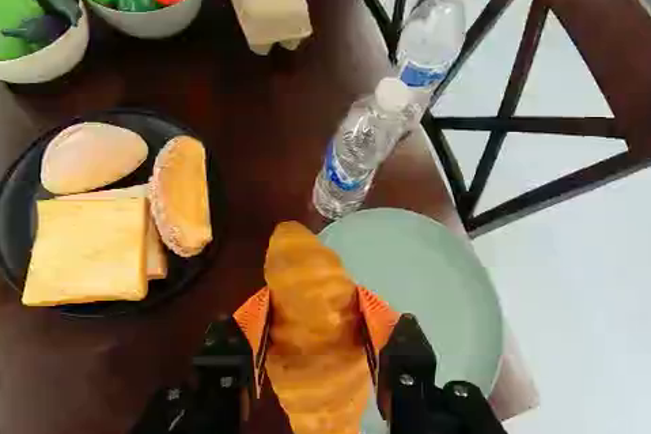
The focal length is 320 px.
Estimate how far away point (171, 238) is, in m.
0.332
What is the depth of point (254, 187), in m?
0.416
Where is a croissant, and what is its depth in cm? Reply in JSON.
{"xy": [315, 348], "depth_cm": 16.7}
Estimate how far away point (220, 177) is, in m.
0.408
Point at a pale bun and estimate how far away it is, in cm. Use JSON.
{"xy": [94, 158], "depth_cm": 35.3}
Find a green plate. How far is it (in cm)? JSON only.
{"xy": [438, 293], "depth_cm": 39.6}
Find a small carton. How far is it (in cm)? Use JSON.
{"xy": [271, 2], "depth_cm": 43.0}
